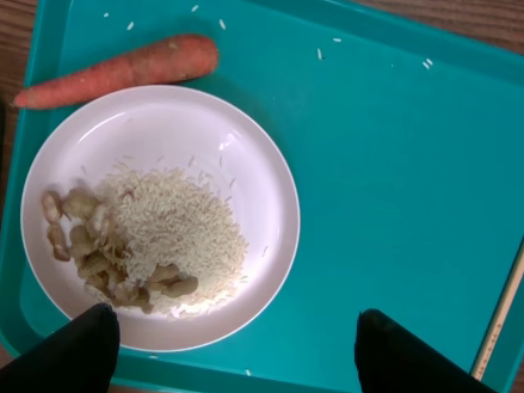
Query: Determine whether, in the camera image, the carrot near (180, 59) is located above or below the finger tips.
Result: In the camera image, the carrot near (180, 59) is above the finger tips.
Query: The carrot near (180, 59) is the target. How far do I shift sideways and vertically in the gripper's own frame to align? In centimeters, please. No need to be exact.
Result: The alignment correction needed for the carrot near (180, 59) in the gripper's own frame is 3 centimeters left and 4 centimeters up.
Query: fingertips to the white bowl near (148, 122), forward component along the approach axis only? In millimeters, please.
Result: Around 181 millimeters to go.
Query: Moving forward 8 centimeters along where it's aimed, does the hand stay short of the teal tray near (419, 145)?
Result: yes
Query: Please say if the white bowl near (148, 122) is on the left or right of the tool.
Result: Hmm, left.
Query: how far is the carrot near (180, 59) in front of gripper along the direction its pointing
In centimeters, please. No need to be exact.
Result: 18 centimeters along the approach axis.
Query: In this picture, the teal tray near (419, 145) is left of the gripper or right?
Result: Right, judging by the image.
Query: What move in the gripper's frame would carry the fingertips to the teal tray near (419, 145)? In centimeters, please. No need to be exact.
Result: Move 14 centimeters right, 3 centimeters down and 20 centimeters forward.
